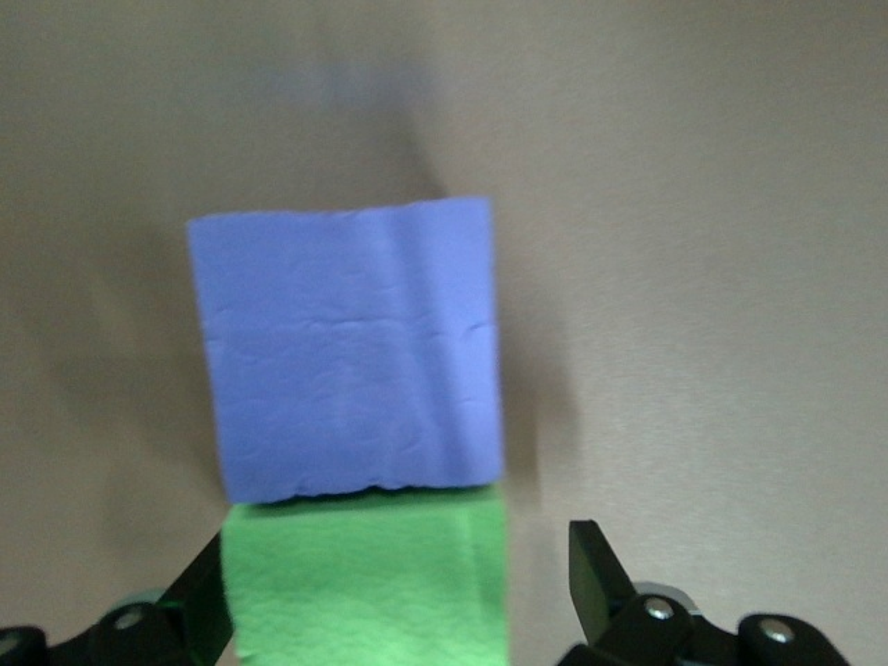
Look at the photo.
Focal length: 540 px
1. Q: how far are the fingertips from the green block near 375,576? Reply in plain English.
51 millimetres, roughly.
